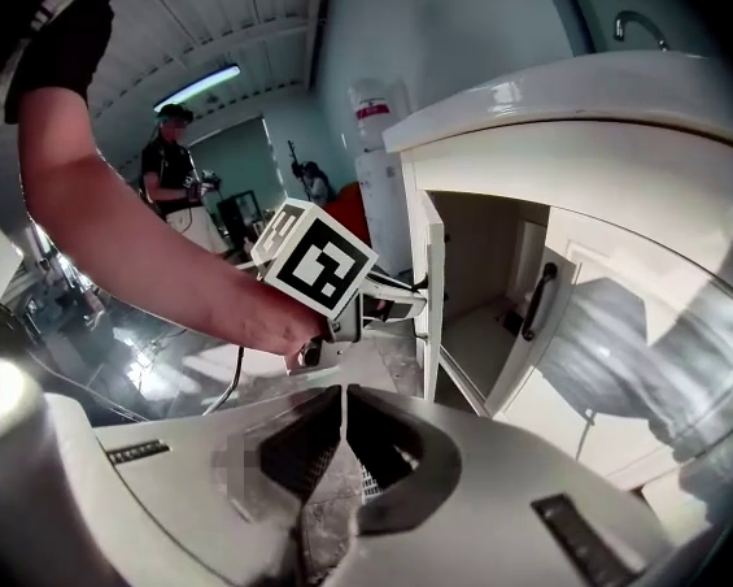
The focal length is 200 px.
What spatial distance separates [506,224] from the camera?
564 mm

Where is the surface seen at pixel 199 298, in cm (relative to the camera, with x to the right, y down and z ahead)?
(-12.3, 0.4, 11.6)

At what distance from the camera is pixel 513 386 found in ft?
0.995

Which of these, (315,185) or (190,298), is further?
(315,185)

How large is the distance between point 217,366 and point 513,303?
158.2 centimetres

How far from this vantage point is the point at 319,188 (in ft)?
8.241

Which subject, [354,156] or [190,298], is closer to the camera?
[190,298]

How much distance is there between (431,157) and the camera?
31.9 centimetres

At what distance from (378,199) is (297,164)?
2.775 metres

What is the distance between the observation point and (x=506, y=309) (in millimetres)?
679

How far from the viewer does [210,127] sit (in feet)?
7.584

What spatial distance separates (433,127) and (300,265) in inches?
11.64

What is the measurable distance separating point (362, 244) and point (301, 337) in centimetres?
9.5

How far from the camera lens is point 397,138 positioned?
12.89 inches

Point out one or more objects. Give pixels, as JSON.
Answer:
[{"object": "sink cabinet", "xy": [660, 147]}]

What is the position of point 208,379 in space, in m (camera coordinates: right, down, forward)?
(-0.917, 0.520, 0.891)

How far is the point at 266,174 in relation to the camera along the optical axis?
3079mm

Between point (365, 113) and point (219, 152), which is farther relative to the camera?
point (219, 152)
